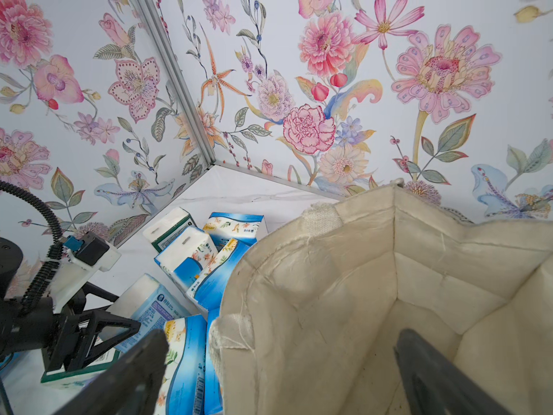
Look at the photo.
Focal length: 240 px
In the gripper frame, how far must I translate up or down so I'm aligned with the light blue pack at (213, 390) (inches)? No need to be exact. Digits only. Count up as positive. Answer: -10
